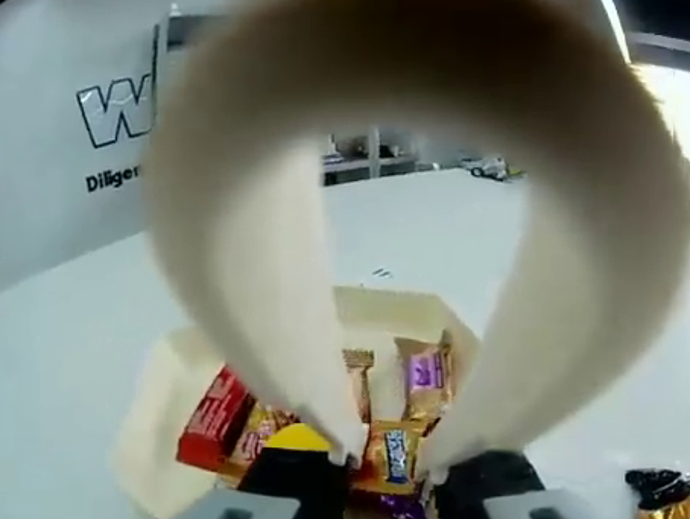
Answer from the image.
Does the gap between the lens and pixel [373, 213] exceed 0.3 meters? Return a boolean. True
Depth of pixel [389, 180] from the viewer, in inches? ~37.4 inches.
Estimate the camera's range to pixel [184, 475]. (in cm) ~10.8 centimeters.
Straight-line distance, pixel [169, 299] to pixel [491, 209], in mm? ~568 millimeters.
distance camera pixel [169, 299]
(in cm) ~32.2 centimeters.
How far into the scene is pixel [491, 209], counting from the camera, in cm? ~58.1 centimeters.
